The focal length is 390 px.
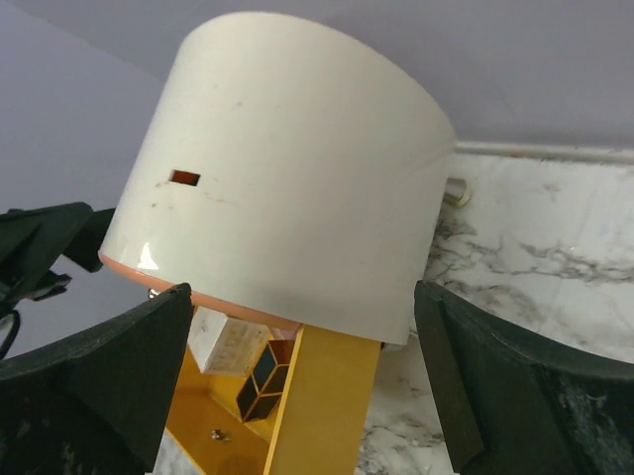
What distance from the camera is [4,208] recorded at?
536 millimetres

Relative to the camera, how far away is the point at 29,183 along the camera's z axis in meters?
0.546

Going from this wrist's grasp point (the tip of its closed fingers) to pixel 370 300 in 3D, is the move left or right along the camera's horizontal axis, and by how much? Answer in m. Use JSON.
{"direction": "right", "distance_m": 0.035}

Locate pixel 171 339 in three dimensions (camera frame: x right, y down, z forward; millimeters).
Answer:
(-49, 33, 127)

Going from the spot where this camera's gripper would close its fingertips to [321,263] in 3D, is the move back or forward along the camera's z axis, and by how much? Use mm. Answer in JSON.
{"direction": "forward", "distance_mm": 60}

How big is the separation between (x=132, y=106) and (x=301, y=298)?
537mm

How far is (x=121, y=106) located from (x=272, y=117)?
489 millimetres

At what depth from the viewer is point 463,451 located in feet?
0.341

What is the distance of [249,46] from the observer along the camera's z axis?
22.1 centimetres

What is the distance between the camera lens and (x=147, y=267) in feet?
0.669

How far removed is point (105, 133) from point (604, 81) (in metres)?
0.613

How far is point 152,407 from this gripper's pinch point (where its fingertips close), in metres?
0.064

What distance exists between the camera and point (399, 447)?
333mm

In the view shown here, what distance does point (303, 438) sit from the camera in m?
0.209

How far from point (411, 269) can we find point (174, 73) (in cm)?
20.3

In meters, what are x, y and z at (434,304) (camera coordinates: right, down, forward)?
(0.037, 0.021, 0.127)

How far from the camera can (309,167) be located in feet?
0.685

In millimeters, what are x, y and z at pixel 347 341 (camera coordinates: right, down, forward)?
(16, 58, 223)

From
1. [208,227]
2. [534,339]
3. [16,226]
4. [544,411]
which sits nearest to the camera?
[544,411]

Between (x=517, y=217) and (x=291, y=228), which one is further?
(x=517, y=217)

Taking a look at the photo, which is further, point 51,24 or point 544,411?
point 51,24

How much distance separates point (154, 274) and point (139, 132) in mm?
492

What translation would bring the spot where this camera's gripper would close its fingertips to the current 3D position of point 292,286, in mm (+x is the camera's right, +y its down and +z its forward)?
(-8, 4, 53)

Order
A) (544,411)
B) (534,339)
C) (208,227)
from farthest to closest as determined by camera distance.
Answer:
(208,227) > (534,339) > (544,411)

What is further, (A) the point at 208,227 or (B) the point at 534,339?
(A) the point at 208,227

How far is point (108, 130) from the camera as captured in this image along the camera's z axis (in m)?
0.585

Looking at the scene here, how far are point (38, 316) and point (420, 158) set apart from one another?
63.0 centimetres
